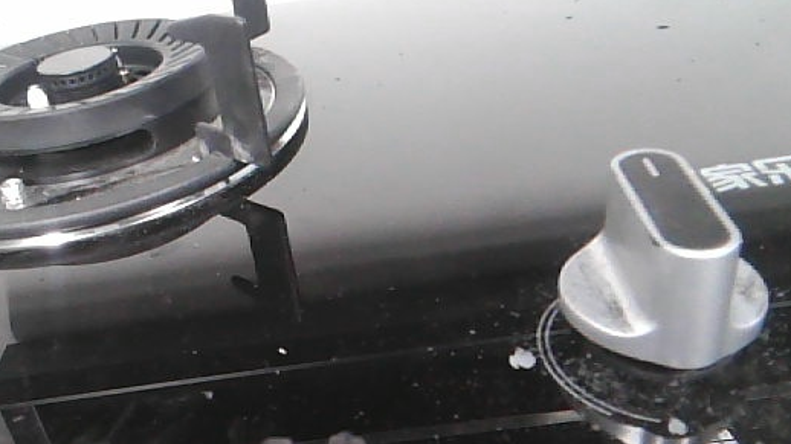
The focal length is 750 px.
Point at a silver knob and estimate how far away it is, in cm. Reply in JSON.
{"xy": [660, 290], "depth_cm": 15.2}
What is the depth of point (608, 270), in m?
0.17
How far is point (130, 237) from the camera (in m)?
0.27
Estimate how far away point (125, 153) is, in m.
0.30
